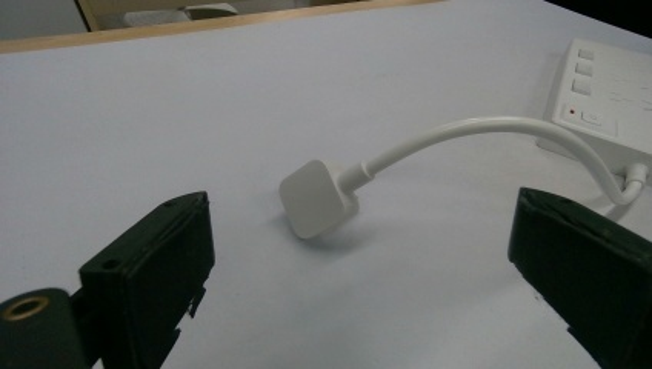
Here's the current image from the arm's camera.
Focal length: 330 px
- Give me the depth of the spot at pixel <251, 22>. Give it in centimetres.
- ~45.2 cm
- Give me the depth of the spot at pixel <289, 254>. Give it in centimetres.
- ~18.4 cm
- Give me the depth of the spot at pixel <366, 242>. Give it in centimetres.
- ~19.3 cm
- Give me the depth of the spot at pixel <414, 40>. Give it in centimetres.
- ~40.8 cm
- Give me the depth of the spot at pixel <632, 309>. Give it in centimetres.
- ~6.0 cm
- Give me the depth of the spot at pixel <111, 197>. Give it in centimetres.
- ~20.5 cm
